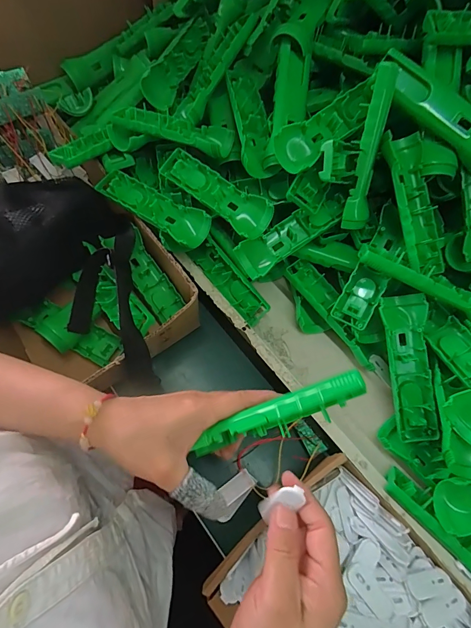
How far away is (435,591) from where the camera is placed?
307 millimetres

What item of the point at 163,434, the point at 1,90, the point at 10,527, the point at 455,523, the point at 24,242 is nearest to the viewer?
the point at 10,527

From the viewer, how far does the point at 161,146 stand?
1.534 feet

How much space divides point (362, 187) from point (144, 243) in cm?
27.0

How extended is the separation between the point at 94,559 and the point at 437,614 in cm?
29.4

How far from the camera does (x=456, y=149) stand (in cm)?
35.8

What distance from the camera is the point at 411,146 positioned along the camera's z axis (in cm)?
37.5

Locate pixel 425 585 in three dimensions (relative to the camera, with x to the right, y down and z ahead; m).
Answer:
(0.171, 0.245, 0.308)

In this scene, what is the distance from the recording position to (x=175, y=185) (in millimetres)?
450

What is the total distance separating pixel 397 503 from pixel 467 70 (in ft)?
1.474

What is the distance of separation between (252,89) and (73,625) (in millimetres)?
536

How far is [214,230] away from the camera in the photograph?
448mm

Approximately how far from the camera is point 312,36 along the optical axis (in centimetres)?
39.6

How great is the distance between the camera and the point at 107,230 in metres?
0.433

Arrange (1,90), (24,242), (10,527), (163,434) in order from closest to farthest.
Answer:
(10,527), (163,434), (24,242), (1,90)

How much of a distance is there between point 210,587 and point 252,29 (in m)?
0.605

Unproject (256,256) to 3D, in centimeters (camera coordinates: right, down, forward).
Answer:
(2.6, -7.1, 42.2)

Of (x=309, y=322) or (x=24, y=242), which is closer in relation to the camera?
(x=24, y=242)

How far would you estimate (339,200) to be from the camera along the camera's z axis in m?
0.398

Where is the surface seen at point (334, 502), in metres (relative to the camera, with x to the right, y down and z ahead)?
(0.099, 0.188, 0.342)

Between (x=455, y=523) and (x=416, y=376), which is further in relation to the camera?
(x=416, y=376)

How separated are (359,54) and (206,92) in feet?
0.598

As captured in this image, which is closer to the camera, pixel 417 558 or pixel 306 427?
pixel 417 558
